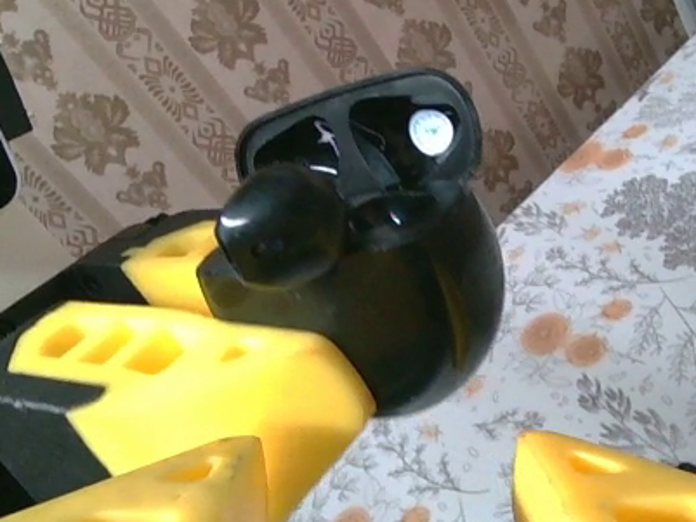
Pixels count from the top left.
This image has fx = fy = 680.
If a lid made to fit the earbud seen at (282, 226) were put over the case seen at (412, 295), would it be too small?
yes
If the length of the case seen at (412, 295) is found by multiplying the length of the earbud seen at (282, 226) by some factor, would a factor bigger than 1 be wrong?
no
